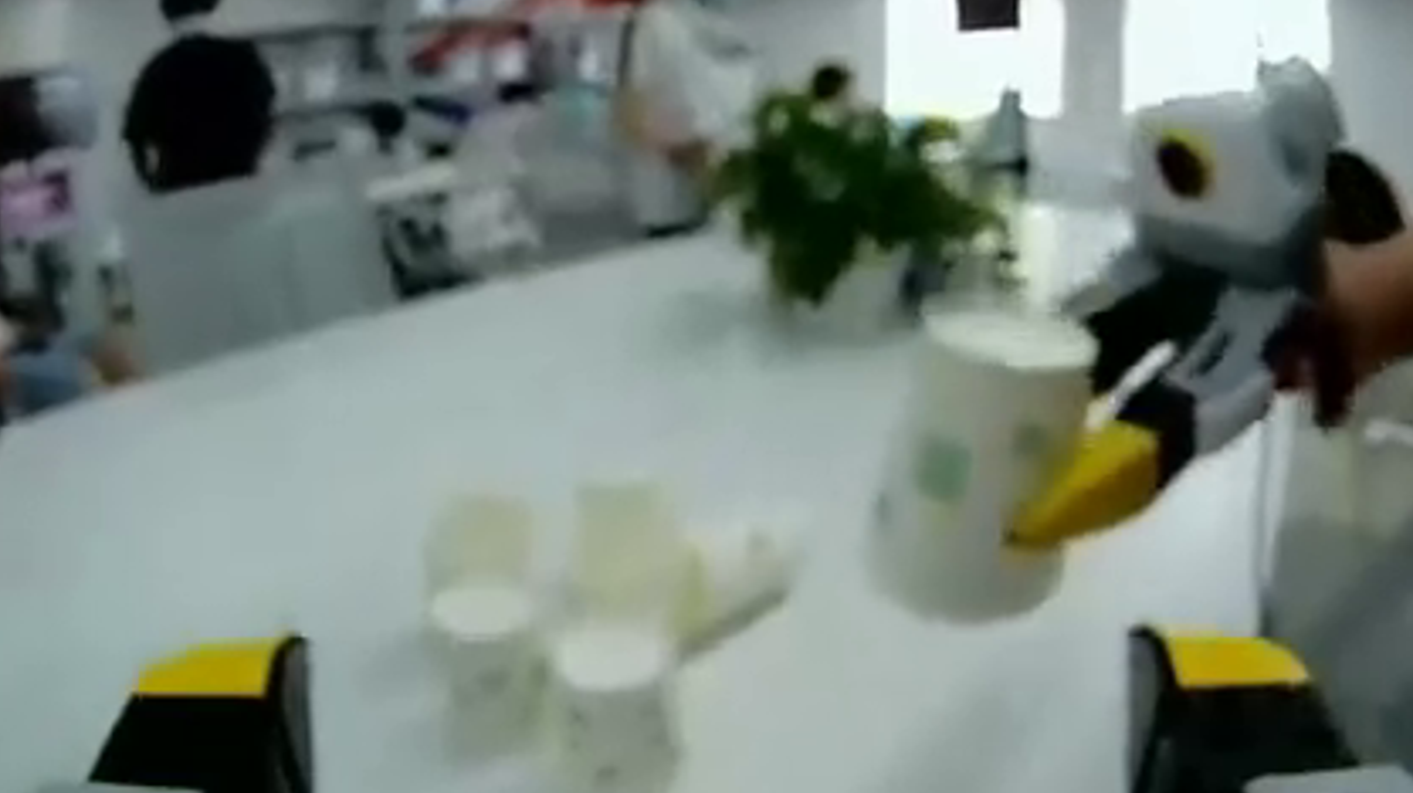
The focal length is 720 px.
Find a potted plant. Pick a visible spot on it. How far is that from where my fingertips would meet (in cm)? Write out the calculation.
Where the fingertips would meet: at (684, 611), depth ≈ 12.4 cm
Potted plant: at (848, 201), depth ≈ 81.1 cm
Forward = object depth - fingertip depth = 81.1 - 12.4 = 68.7 cm
Right of the fingertips ≈ 17.6 cm
Down from the fingertips ≈ -20.1 cm
Distance = sqrt(forward^2 + right^2 + down^2) = sqrt(68.7^2 + 17.6^2 + (-20.1)^2) = 73.7 cm
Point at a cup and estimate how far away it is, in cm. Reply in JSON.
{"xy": [1001, 398], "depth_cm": 18.6}
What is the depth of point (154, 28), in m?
3.39
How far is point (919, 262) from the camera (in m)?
0.89
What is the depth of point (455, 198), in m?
2.69
